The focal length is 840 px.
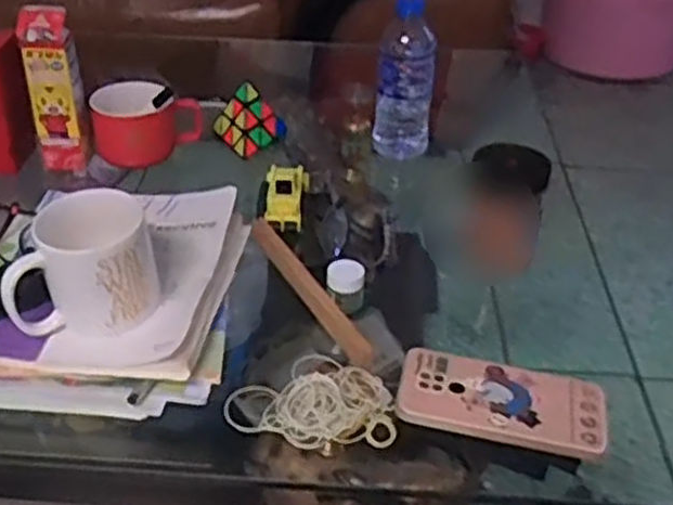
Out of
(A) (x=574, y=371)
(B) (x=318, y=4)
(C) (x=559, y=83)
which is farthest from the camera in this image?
(C) (x=559, y=83)

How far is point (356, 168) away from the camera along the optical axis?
4.184ft

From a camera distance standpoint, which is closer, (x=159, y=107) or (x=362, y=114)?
(x=159, y=107)

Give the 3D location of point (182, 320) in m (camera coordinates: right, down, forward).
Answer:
(-0.130, 0.057, 0.709)

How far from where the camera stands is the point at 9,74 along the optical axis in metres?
0.91

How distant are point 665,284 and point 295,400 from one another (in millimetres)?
1117

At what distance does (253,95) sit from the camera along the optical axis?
1.01 m

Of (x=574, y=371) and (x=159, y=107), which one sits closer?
(x=159, y=107)

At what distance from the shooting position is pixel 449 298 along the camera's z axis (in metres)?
1.44

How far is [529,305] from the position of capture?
1.44m

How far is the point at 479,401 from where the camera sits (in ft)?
2.12

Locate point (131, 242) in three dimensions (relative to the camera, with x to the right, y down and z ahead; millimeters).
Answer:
(-163, -8, 669)

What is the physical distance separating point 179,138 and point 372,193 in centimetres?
38.3

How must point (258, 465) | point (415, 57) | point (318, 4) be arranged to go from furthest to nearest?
point (318, 4)
point (415, 57)
point (258, 465)

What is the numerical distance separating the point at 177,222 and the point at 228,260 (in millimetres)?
70

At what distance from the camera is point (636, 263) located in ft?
5.29

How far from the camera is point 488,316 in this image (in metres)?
1.42

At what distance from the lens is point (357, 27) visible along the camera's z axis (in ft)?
6.24

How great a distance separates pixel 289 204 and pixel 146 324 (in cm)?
23.4

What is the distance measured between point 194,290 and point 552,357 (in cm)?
81.5

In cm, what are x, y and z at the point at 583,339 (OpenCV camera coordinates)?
(40.3, 14.2, 138.6)

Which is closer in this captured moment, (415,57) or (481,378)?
(481,378)

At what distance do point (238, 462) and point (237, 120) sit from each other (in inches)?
16.27
